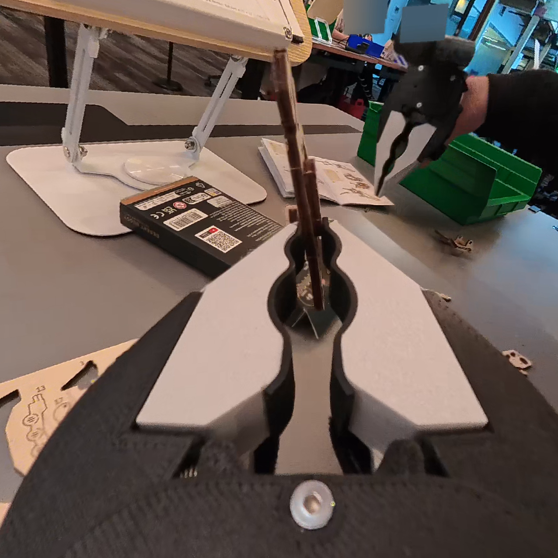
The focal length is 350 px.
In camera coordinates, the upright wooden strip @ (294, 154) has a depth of 104 millimetres.
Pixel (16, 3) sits 215 millimetres from the camera.
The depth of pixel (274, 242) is 116 millimetres.
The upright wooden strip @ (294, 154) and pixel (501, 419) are 84 millimetres apart.
